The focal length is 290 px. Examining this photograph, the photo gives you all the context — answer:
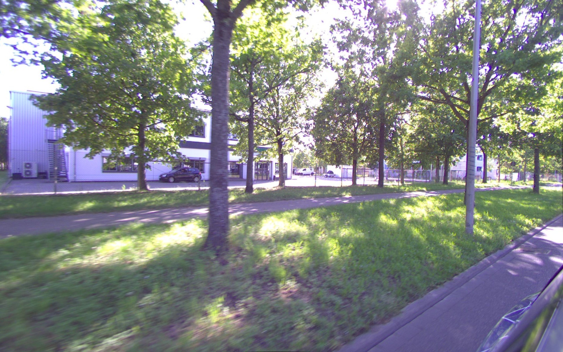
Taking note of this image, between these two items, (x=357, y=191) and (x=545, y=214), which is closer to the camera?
(x=545, y=214)

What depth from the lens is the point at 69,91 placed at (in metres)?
12.3

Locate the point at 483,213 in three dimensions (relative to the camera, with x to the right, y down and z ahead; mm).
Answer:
(6657, 1284, 9415)

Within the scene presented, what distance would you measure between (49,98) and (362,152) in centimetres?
2375

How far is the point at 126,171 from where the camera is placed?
27.9 metres

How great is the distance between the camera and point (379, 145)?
2344 cm

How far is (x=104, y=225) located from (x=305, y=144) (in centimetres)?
1536

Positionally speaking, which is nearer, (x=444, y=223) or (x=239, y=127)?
(x=444, y=223)

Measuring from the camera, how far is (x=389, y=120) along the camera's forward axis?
73.7 ft

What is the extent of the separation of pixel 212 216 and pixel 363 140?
21.5 meters

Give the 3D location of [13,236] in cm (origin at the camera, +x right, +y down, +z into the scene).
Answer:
(-452, 105, 498)

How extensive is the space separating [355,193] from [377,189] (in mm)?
3789

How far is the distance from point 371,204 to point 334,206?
204cm

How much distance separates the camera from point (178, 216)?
7.54m

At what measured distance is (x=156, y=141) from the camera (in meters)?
14.7

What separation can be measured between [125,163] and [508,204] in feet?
57.3

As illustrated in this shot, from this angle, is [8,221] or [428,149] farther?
[428,149]

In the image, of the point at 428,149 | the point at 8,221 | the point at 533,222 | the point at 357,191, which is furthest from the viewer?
the point at 428,149

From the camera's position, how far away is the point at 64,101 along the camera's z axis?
1178 cm

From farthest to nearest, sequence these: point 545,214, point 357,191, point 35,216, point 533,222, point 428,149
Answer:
point 428,149, point 357,191, point 545,214, point 533,222, point 35,216

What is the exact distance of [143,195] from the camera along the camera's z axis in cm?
1202

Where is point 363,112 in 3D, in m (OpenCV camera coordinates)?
(5.33, -3.58, 18.06)

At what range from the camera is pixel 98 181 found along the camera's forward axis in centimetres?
2597
